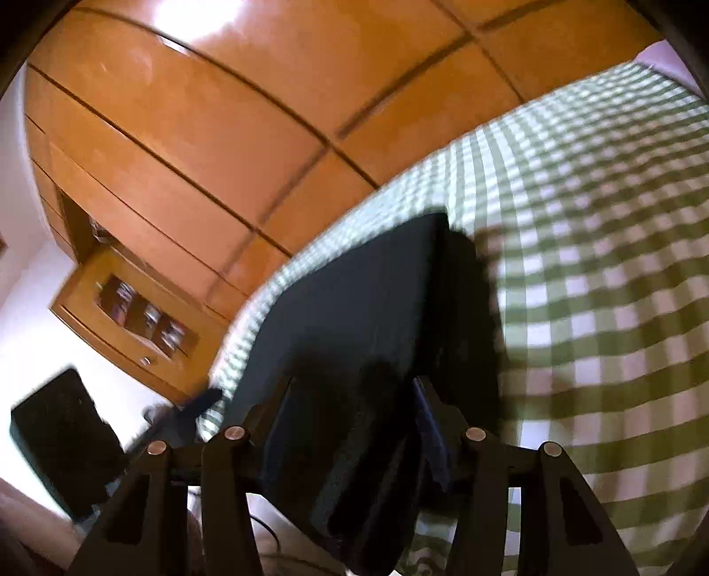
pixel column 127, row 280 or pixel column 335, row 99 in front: pixel column 335, row 99
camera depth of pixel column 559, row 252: 16 centimeters
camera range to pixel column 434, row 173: 40 centimeters
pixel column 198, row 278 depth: 109 centimeters
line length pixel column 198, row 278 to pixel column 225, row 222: 44 centimeters
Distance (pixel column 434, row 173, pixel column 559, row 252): 30 centimeters
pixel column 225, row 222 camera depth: 78 centimeters
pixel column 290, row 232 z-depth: 78 centimeters
